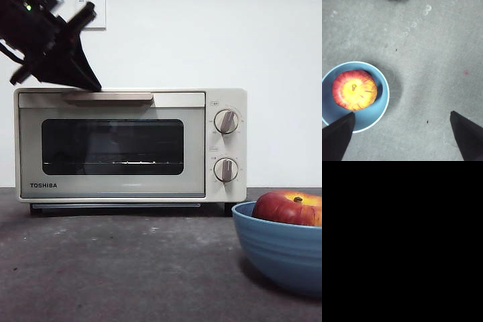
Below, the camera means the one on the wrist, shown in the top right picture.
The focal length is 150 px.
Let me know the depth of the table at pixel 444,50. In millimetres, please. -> roughly 335 millimetres
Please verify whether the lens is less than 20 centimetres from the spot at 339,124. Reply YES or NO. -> YES
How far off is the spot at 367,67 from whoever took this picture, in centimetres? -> roughly 27.5 centimetres
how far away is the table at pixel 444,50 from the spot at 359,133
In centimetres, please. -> roughly 24.7 centimetres
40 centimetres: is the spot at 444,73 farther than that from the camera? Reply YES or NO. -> NO
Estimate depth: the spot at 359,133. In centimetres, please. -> roughly 29.1 centimetres
